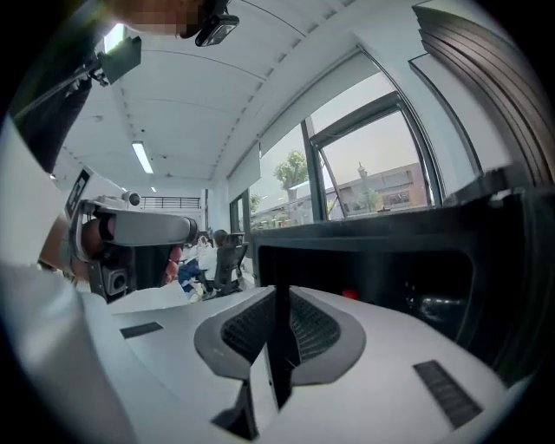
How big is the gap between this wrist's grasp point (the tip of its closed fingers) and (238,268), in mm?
1740

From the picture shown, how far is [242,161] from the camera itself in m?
2.209

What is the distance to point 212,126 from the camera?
1.635 metres

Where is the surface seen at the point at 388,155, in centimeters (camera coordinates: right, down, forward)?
(71.4, -43.2, 65.1)

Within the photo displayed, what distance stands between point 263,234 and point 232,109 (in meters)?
2.036

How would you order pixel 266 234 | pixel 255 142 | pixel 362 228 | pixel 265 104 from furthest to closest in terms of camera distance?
pixel 255 142 > pixel 265 104 > pixel 266 234 > pixel 362 228

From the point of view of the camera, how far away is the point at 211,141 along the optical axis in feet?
6.507

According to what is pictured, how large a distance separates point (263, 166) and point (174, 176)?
262.1cm

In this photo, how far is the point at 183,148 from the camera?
1.966 m

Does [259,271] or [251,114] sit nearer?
[259,271]

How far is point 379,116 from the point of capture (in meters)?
0.604

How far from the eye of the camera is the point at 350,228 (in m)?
0.118

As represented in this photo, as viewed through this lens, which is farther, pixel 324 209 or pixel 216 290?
pixel 216 290

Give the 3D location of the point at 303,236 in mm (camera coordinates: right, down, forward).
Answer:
(33, 19, 167)

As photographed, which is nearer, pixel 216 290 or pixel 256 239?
pixel 256 239

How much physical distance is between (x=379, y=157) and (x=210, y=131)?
2315 mm

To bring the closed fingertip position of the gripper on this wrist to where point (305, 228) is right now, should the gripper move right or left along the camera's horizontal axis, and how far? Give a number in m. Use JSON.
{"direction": "right", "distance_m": 0.042}

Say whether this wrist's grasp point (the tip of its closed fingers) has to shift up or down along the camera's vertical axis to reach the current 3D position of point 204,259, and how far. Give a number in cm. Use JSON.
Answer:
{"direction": "down", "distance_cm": 43.6}

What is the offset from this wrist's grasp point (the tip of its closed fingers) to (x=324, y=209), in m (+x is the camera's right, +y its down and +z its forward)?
(0.394, -0.156, 0.950)

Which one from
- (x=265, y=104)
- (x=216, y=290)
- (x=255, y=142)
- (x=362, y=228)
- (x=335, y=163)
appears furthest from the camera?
(x=255, y=142)

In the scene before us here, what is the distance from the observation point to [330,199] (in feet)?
3.426

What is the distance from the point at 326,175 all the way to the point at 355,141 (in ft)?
1.166

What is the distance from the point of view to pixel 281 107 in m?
1.204

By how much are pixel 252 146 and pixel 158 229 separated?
2.157 metres

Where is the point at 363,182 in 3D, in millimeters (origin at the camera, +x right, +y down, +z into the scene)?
(606, -279, 814)

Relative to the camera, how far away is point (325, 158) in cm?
104.3

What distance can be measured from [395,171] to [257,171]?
1587 millimetres
